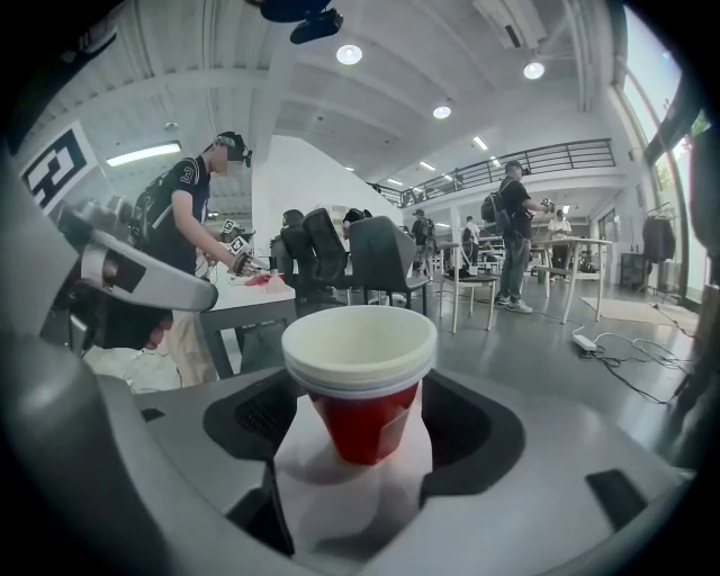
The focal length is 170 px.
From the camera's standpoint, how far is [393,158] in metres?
5.956

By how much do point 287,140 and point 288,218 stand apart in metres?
2.951

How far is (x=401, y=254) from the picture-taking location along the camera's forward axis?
859mm

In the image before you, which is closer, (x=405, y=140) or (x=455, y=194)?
(x=455, y=194)

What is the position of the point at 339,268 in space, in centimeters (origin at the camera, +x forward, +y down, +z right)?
(123.0, -11.6, -14.4)

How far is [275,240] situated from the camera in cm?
229.1

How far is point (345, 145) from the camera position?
17.893 ft

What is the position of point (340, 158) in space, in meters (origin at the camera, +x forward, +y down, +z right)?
(6.004, -5.170, -0.761)

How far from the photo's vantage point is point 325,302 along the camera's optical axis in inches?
81.51

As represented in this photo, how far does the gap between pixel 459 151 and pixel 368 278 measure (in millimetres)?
6823

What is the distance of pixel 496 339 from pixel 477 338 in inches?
5.67

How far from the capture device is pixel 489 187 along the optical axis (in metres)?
3.613

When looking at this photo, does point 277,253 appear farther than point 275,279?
Yes

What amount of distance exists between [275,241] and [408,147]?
6376 mm

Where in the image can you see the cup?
(360, 377)

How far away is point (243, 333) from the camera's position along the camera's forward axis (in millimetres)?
1121

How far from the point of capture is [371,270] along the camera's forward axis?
102.3 centimetres

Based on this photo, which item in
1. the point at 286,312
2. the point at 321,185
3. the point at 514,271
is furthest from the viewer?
the point at 321,185
